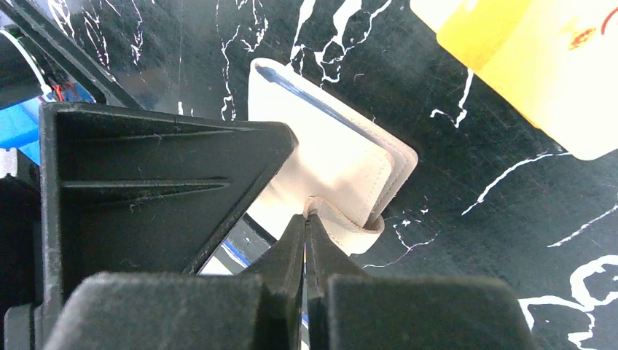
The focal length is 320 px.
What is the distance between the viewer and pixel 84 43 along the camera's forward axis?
0.797ft

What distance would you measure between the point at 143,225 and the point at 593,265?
0.485 feet

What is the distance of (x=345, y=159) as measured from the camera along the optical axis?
0.411 feet

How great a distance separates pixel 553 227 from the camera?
0.348 feet

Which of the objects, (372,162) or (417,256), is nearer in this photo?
(372,162)

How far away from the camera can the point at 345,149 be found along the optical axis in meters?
0.122

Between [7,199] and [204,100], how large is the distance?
0.115 metres

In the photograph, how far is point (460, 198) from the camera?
0.400 ft

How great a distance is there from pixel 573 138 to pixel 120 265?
0.129 m

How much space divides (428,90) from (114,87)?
256 millimetres

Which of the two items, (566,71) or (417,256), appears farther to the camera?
(417,256)

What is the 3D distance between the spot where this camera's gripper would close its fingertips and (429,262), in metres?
0.065

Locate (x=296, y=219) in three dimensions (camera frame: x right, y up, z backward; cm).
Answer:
(-0.5, -1.7, -13.2)

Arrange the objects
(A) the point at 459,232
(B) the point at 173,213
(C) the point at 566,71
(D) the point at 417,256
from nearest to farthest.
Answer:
(C) the point at 566,71
(B) the point at 173,213
(A) the point at 459,232
(D) the point at 417,256

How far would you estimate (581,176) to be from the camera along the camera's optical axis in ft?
0.302

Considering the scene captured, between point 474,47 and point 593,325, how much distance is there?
0.116 m

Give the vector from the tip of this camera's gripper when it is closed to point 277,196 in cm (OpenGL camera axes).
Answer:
(-1.5, 0.9, -1.9)

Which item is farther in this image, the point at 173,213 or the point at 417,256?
the point at 417,256

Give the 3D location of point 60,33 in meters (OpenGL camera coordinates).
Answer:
(-0.207, 0.121, -0.260)

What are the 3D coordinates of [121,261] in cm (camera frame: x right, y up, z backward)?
(-5.4, -2.4, -9.0)

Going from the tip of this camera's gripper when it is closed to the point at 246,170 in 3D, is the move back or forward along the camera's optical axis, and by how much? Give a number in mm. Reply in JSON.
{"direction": "back", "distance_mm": 33}

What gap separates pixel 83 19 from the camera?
0.222m

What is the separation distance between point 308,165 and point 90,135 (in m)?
0.080

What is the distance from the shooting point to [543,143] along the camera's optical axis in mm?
93

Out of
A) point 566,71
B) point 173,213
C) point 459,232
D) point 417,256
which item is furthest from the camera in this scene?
point 417,256

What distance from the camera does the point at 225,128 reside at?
11.8 centimetres

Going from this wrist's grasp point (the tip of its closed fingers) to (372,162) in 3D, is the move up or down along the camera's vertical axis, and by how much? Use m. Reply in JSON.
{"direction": "up", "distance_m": 0.025}
